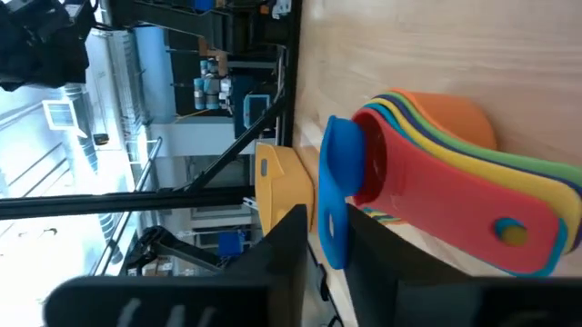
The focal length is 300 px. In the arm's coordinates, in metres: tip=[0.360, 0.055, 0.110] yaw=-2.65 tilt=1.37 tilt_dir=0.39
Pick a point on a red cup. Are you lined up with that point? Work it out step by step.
Red cup: at (427, 195)
Going straight down, the gripper lands at: (455, 203)
Offset right in the image ~ -0.013 m
Offset up in the image ~ -0.001 m
Image right, in the arm's axes = (cos(yaw), sin(yaw)) = (cos(-2.65), sin(-2.65)) = (-0.882, -0.472)
Image up, in the arm's axes = (-sin(yaw), cos(yaw)) = (0.472, -0.882)
Move = offset right * image right + offset up * image up = -0.013 * (-0.882, -0.472) + (-0.001) * (0.472, -0.882) = (0.011, 0.007) m
New position = tip + move = (0.360, 0.055) + (0.011, 0.007) = (0.371, 0.062) m
Distance to move = sqrt(0.011**2 + 0.007**2) = 0.013 m
Lined up (within 0.02 m)? 0.013 < 0.02, so yes
